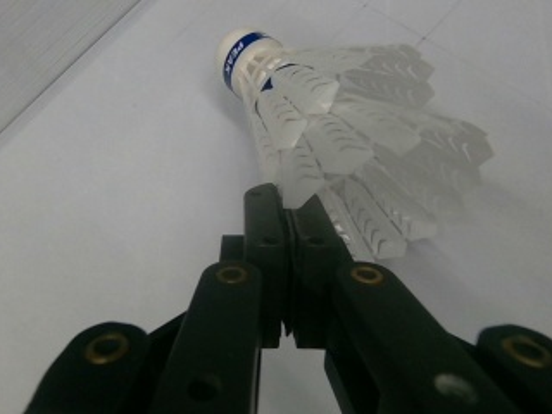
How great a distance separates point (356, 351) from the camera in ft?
0.215

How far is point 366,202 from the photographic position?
0.395ft

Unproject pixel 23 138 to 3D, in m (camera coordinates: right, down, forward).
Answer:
(-0.122, -0.033, 0.171)

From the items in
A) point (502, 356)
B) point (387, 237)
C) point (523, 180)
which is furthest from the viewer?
point (523, 180)

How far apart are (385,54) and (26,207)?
0.159 meters

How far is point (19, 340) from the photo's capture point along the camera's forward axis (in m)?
0.145

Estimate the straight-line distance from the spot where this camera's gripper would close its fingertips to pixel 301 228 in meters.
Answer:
0.026

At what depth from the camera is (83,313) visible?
0.476 ft

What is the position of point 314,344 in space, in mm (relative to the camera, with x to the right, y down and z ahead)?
(8, 30, 82)

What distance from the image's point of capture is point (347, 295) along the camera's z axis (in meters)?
0.068

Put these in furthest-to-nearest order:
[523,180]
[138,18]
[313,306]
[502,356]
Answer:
[138,18] > [523,180] > [313,306] > [502,356]

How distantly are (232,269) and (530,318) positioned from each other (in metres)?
0.109

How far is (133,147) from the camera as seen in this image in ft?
0.535

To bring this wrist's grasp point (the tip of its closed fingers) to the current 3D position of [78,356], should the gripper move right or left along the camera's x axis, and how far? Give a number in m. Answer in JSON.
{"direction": "left", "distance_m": 0.029}

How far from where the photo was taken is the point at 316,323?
81 millimetres

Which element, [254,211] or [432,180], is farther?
[432,180]

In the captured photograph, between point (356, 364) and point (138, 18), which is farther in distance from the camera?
point (138, 18)

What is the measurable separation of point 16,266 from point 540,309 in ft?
0.659

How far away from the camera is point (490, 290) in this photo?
0.433 ft

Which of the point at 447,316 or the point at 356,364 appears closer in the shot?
the point at 356,364

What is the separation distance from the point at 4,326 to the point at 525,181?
211 millimetres

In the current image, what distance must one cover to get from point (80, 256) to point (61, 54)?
106mm

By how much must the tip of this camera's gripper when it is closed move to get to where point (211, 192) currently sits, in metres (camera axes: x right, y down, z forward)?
(-0.027, -0.013, 0.040)

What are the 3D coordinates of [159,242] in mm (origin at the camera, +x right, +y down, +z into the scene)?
(-47, 14, 150)

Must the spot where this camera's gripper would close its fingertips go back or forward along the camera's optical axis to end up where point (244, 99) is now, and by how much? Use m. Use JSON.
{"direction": "forward", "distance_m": 0.027}

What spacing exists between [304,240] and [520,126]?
0.113m

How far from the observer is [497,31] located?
0.159 m
